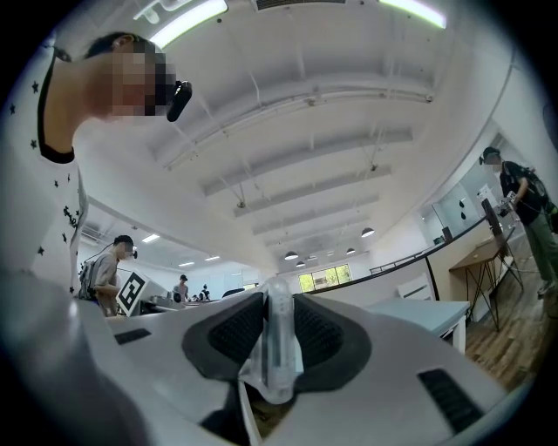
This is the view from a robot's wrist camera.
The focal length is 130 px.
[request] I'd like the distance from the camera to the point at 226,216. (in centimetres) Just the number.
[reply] 378.7
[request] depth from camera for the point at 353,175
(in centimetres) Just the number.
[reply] 356.2
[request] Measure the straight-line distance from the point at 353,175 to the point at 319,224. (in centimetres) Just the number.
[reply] 262.5
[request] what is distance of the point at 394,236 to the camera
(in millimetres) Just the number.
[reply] 4182
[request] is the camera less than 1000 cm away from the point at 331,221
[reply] Yes.
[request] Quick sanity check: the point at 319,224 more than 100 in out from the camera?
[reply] Yes.
